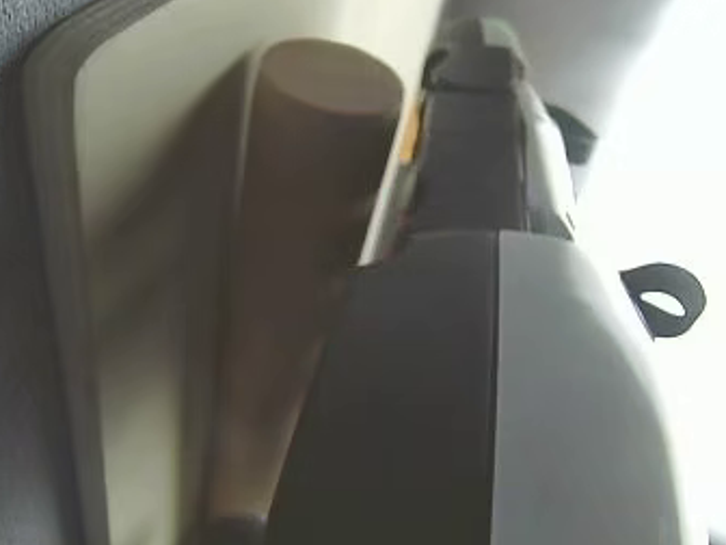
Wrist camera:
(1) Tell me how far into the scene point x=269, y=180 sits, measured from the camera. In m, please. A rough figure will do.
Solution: approx. 0.11 meters
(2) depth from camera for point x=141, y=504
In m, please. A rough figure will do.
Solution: approx. 0.15 meters
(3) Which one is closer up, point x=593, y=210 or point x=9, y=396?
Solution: point x=9, y=396
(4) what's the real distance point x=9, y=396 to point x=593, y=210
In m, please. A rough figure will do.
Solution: approx. 0.38 meters
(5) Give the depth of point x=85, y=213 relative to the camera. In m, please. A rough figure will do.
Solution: approx. 0.09 meters
